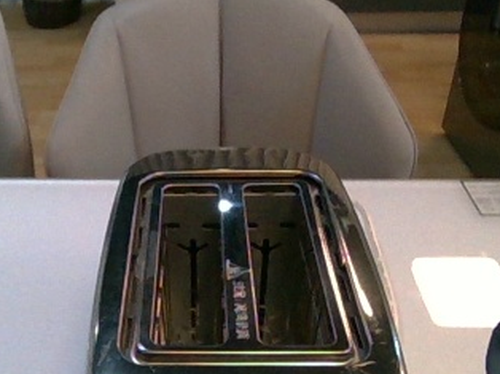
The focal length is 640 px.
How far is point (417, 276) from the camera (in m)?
0.632
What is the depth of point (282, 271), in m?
0.450
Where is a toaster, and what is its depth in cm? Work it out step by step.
Position in the image: (247, 355)
Opposite edges: (88, 358), (402, 358)
Size in the image = 402 − 88 = 314 px
True size ≈ 14.6 cm
Depth = focal length × true size ÷ size in the image = 640 × 14.6 ÷ 314 = 29.8 cm
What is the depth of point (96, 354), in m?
0.300
